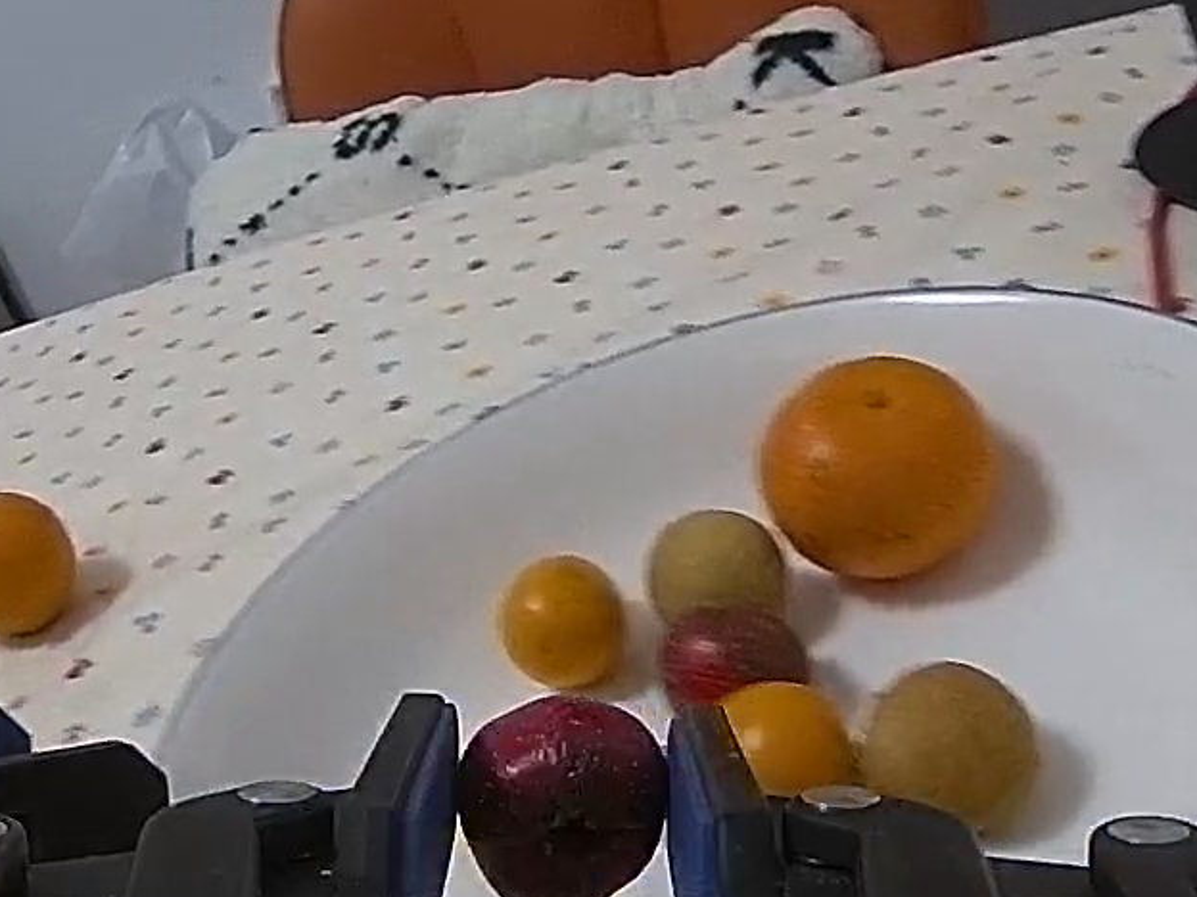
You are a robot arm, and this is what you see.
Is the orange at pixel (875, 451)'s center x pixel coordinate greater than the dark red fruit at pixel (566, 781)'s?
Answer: yes
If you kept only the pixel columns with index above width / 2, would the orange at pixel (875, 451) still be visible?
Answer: yes
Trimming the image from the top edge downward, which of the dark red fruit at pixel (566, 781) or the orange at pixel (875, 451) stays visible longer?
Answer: the dark red fruit
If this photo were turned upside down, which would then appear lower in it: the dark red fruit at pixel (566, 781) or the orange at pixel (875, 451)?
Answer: the orange
